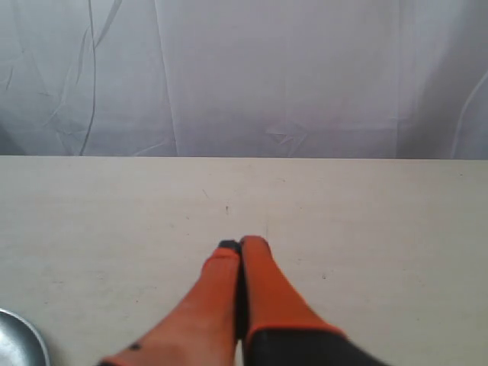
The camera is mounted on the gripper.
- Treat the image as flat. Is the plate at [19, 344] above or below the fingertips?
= below
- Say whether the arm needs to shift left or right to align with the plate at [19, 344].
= left
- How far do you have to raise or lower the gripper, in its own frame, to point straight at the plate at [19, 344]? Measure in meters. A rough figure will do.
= down 0.20
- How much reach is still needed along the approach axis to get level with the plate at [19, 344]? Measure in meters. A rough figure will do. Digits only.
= 0.17
